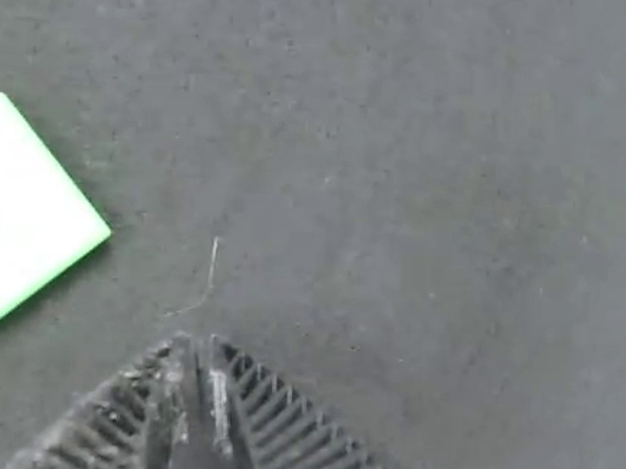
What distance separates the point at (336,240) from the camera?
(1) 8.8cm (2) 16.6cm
2
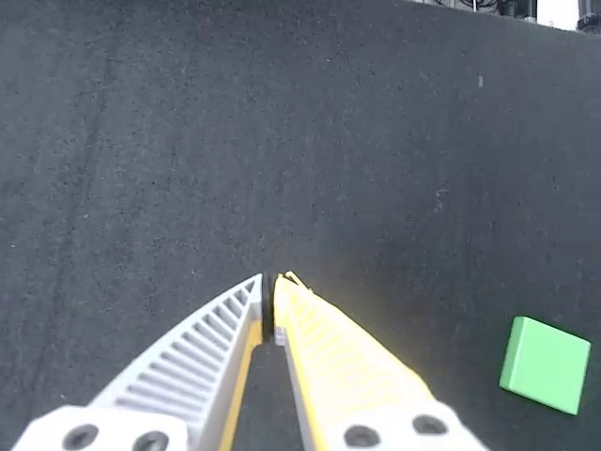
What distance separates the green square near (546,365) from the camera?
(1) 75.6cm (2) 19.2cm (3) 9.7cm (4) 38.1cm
2
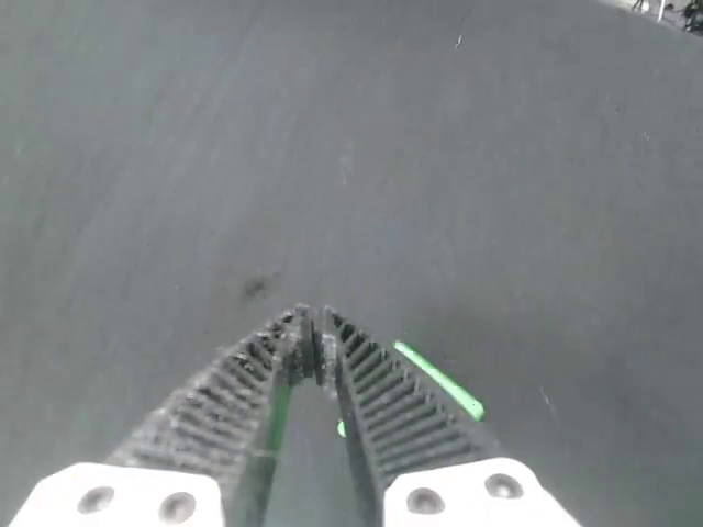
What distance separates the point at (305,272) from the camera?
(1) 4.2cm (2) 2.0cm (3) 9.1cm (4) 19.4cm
4
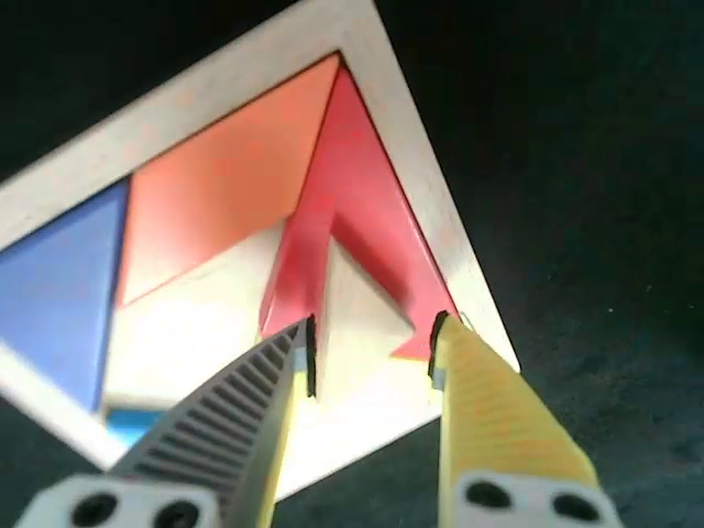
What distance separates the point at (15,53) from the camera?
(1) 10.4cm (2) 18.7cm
1
